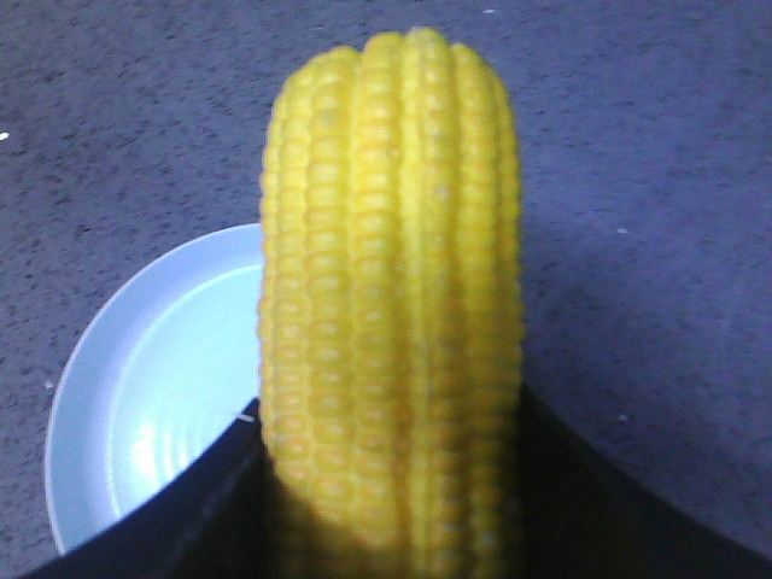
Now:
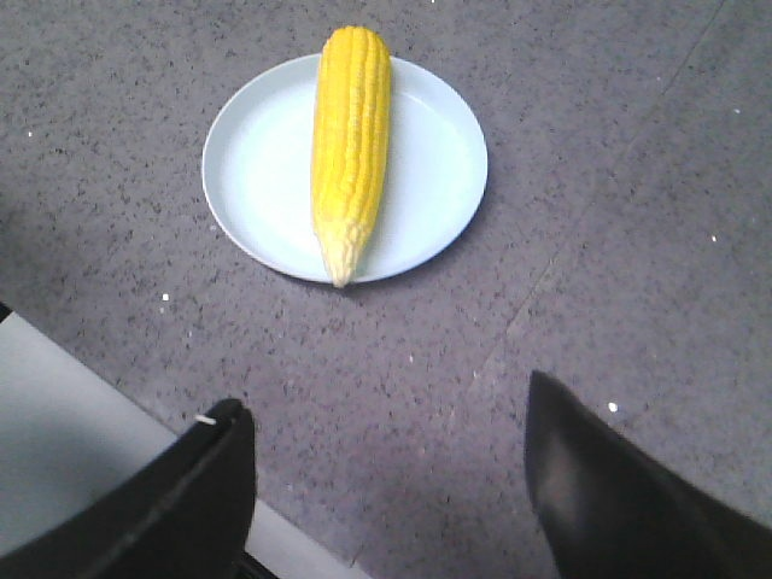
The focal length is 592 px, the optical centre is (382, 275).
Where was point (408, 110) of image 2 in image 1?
hidden
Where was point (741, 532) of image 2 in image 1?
on the gripper
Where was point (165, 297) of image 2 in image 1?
out of view
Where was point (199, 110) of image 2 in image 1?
[45, 341]
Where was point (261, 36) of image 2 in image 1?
[124, 189]
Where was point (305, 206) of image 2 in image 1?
hidden
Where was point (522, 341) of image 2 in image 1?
out of view
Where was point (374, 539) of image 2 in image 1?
out of view
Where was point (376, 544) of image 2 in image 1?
out of view
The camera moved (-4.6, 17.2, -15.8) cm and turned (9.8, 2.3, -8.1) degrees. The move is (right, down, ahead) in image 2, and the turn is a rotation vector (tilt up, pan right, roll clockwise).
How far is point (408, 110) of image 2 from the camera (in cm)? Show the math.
Match in image 1: hidden, so can't triangulate
Depth ≈ 42.3 cm
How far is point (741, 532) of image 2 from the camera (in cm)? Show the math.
Match in image 1: it moves with the camera, so can't triangulate
Depth ≈ 6.8 cm
